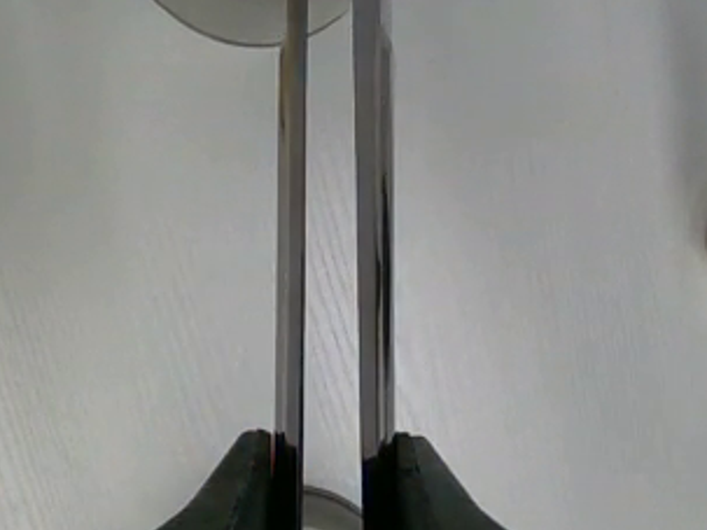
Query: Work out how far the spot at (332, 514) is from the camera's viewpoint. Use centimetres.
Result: 39.1 cm
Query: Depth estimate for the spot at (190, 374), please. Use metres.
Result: 0.383 m
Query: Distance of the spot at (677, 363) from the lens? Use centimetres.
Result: 43.1 cm
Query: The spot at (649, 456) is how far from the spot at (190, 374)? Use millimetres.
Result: 224 mm
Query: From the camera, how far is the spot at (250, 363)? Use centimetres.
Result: 38.8 cm
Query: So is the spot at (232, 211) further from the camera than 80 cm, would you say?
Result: no
